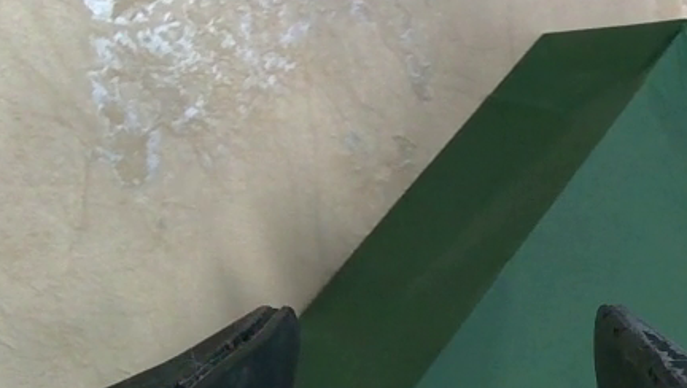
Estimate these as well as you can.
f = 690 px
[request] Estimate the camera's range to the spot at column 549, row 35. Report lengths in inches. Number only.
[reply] 10.9
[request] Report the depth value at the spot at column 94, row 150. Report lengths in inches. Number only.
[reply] 8.6
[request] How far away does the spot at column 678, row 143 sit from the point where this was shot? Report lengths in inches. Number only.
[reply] 8.4
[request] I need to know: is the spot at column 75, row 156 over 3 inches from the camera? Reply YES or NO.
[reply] YES
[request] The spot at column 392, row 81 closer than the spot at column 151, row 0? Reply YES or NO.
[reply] NO
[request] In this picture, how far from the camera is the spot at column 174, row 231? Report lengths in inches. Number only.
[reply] 9.1
